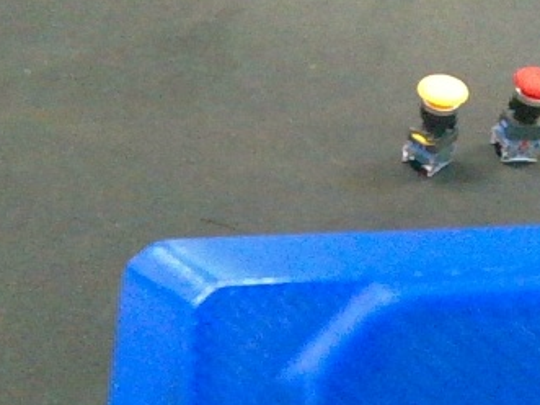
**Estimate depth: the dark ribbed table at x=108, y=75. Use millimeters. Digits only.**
671

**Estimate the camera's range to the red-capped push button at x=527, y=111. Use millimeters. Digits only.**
535

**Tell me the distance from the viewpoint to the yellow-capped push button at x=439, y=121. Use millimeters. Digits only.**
520

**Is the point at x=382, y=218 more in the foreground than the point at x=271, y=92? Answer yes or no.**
Yes

